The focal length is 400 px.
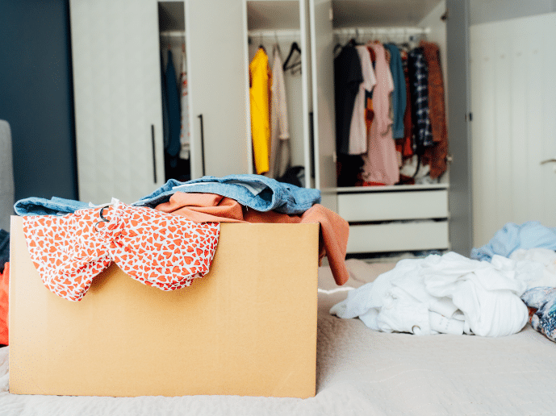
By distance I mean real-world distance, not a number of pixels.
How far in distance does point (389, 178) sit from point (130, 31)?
78.0 inches

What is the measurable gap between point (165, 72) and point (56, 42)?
0.65 meters

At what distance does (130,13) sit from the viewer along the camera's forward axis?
8.20 feet

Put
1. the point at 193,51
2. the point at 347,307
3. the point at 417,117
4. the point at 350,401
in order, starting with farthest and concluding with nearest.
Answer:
the point at 417,117 > the point at 193,51 > the point at 347,307 > the point at 350,401

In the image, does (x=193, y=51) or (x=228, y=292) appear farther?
(x=193, y=51)

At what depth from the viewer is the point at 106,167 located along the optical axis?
2.53 metres

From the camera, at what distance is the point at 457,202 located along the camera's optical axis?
9.09ft

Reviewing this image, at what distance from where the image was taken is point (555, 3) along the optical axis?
311cm

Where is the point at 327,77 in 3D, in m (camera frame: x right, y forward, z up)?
(0.32, 2.62, 0.84)

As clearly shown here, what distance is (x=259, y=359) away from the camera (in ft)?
2.27

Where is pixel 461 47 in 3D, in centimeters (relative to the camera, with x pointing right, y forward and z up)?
(119, 263, 103)

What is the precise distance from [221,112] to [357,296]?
5.71ft

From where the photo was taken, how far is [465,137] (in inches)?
104

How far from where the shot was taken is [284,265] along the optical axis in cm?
68

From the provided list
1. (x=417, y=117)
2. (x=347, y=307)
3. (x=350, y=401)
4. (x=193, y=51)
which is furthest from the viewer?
(x=417, y=117)

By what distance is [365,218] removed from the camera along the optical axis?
2.88m

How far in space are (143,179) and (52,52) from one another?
85cm

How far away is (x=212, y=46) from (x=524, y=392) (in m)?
2.30

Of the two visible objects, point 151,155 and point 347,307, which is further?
point 151,155

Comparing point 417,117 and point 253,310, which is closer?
point 253,310

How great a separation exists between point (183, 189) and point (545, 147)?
303cm

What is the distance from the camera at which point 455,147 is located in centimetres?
277

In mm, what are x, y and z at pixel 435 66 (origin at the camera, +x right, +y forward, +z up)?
(1124, 2915, 1011)
